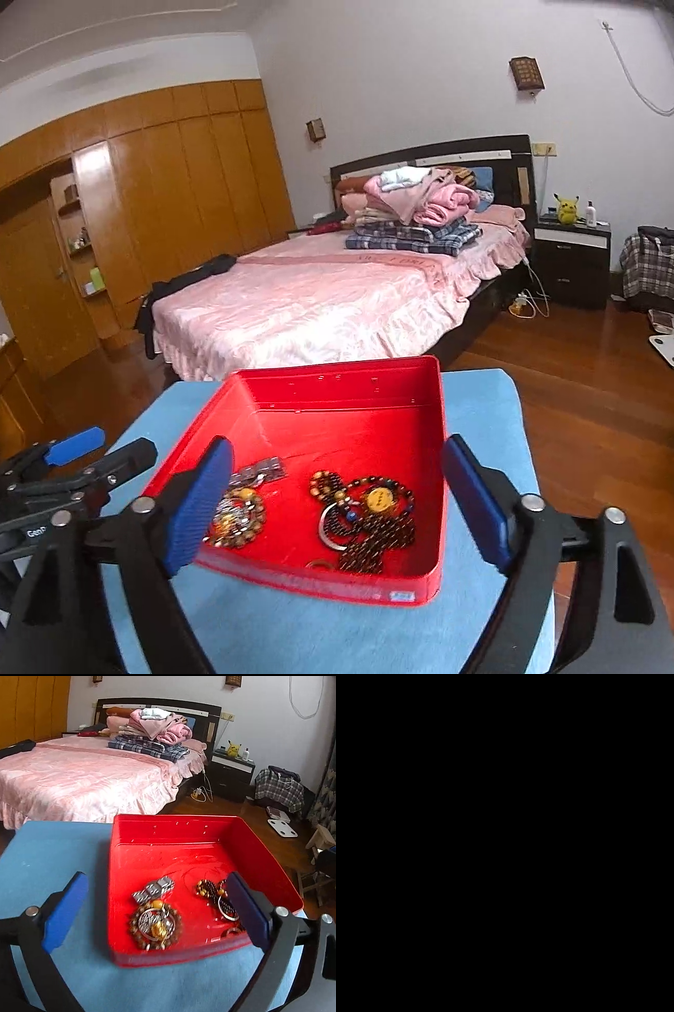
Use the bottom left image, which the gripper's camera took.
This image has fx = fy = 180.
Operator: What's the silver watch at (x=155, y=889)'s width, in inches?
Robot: ~1.0 in
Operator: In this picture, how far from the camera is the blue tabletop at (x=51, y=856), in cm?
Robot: ~28.8 cm
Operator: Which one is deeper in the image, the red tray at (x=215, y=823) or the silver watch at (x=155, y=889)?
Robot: the red tray
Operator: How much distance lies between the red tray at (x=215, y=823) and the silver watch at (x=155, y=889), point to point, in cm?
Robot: ~18.1 cm
